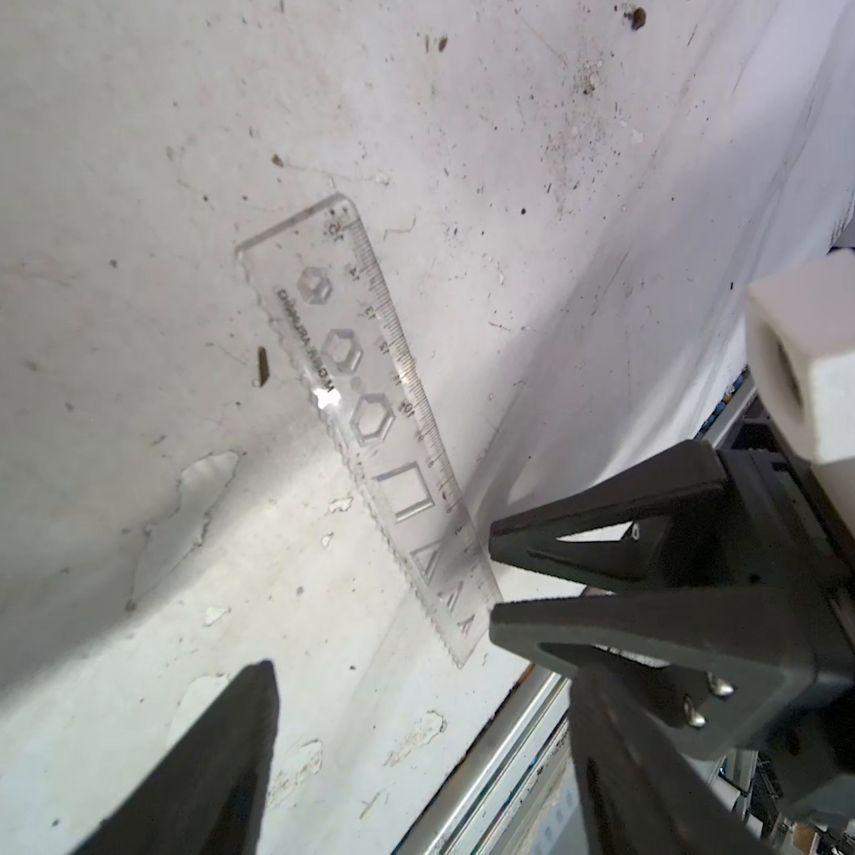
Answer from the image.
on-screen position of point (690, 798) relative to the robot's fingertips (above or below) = below
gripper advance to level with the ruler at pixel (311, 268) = 5.4 cm
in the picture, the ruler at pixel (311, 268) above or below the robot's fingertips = above
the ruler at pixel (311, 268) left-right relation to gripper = left
